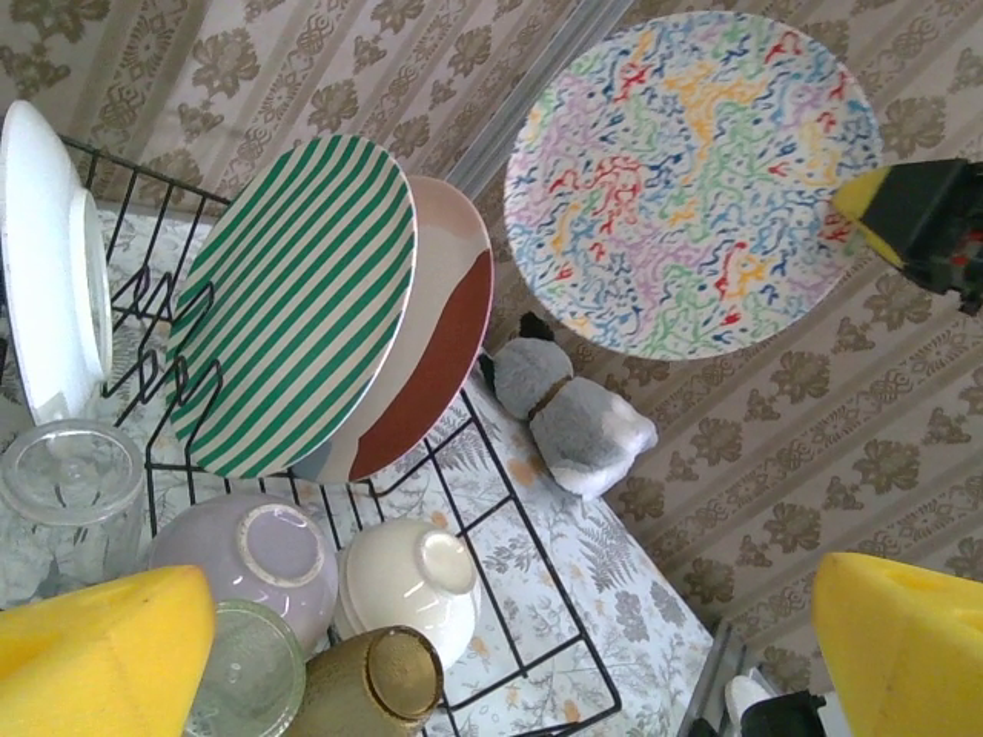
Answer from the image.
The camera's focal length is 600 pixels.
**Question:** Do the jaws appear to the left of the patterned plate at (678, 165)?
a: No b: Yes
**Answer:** b: Yes

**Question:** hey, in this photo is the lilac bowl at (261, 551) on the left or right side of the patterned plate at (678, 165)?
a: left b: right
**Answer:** a: left

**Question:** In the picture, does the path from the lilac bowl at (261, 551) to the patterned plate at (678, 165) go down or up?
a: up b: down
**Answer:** a: up

